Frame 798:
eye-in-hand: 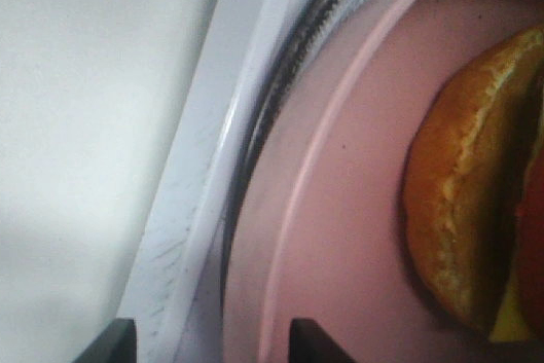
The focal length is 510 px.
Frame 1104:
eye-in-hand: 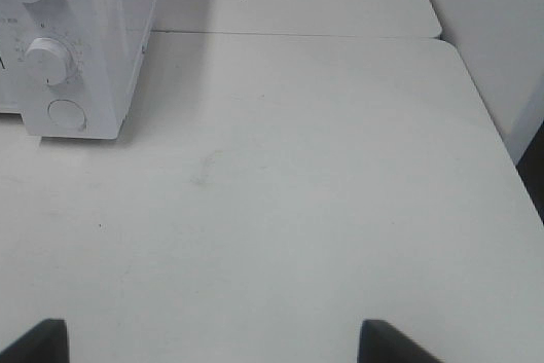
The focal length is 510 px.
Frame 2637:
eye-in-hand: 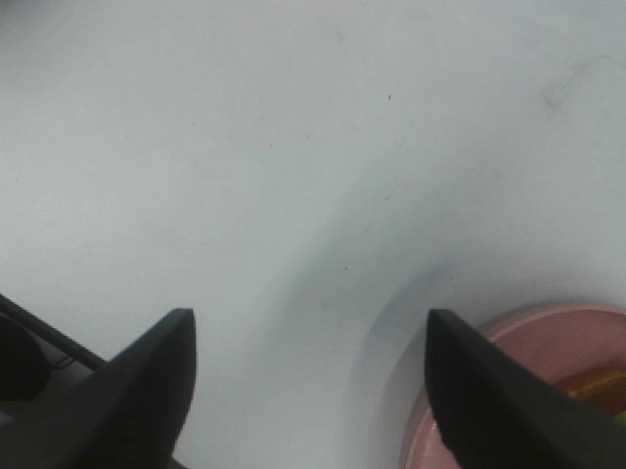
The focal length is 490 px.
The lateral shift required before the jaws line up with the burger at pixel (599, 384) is seventeen centimetres right.
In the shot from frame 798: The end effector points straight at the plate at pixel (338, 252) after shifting four centimetres right and zero centimetres up.
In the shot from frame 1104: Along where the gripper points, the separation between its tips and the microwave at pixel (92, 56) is thirty-seven centimetres.
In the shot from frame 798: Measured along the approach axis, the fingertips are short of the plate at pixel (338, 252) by five centimetres.
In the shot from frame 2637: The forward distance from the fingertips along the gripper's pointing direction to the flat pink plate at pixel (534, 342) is fifteen centimetres.
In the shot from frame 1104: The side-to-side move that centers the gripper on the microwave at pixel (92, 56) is ten centimetres left.
